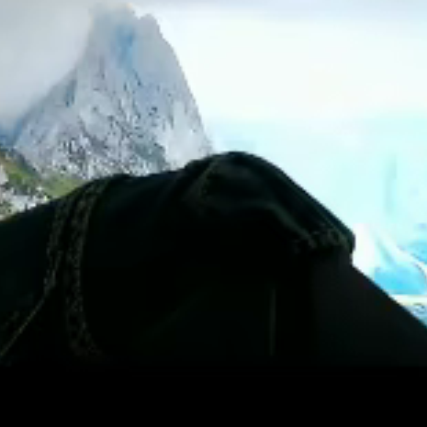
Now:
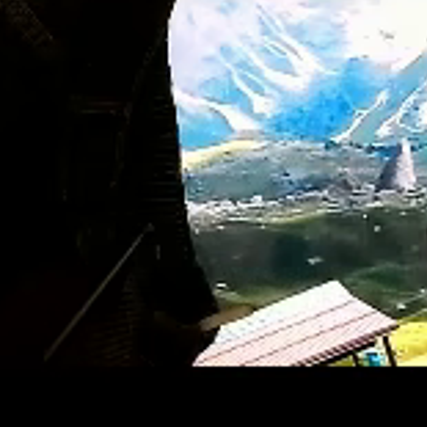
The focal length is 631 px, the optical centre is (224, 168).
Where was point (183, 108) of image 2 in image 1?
[392, 258]
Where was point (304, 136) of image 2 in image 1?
out of view
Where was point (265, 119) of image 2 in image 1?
out of view
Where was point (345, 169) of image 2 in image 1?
out of view
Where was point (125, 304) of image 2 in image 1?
on the gripper
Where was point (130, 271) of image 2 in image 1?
on the gripper
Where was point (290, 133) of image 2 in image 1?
out of view
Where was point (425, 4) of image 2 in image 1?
out of view
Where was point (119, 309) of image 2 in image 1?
on the gripper
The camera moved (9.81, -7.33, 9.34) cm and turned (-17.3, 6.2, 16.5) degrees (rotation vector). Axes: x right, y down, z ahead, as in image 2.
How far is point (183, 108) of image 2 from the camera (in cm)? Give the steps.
In image 1: (392, 258)
Lens distortion: small
Corrected for the turn = (392, 258) rotated by (17.3, -6.2, -16.5) degrees = (314, 27)
Parallax in x = 314 - 183 = 131 px
Pixels from centre = 314 - 224 = 90 px
Depth = (focal length * move right - pixels from centre * move ahead) / parallax = (631 * 9.81 - 90 * 9.34) / 131 = (6190.11 - 840.6) / 131 = 5349.51 / 131 = 40.8 cm
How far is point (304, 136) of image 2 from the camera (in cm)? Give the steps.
In image 1: out of view, so can't triangulate
Estimated depth ~ 41.3 cm
